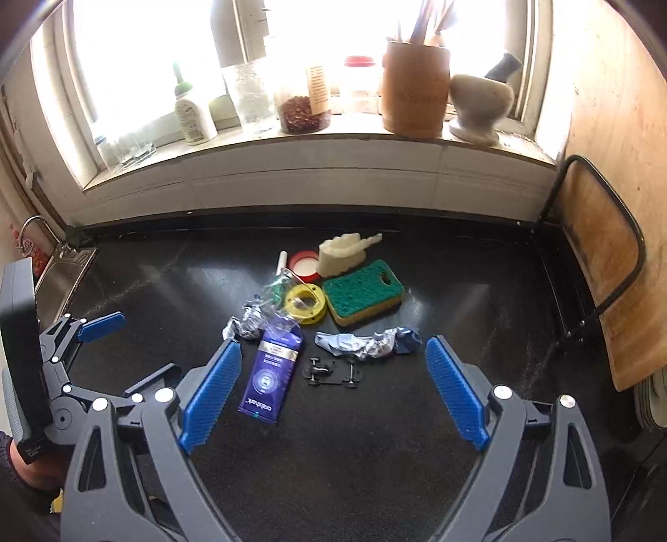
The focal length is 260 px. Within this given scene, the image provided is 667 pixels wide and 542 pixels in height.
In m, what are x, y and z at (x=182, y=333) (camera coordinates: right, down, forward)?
(-0.244, 0.095, 0.350)

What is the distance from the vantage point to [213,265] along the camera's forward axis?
1.413 feet

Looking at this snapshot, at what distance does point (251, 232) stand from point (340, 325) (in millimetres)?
264

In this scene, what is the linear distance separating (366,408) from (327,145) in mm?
362

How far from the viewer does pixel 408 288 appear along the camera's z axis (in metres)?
0.370

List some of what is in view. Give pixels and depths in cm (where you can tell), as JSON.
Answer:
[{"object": "purple oralshark packet", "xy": [270, 375], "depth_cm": 29.4}, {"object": "yellow tape ring", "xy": [307, 302]}, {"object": "small black toy chassis", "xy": [333, 370], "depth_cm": 30.1}, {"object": "windowsill", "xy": [347, 126], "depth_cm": 33.9}, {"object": "sink", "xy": [63, 267]}, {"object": "wooden board", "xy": [600, 249]}]

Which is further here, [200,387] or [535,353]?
[535,353]

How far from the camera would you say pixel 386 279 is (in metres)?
0.356

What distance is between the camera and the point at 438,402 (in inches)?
10.56

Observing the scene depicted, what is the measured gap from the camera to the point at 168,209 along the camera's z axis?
0.482 meters

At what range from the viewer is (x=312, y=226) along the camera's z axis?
0.462 m

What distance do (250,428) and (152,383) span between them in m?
0.176

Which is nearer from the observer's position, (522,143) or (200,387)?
(200,387)

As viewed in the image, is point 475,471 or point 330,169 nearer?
point 475,471

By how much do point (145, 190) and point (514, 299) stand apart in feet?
2.494

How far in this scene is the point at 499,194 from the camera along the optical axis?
0.358 m

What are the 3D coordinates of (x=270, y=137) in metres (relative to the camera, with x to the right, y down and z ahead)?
(-0.098, -0.209, 0.345)

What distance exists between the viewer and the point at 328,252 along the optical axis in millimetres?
353
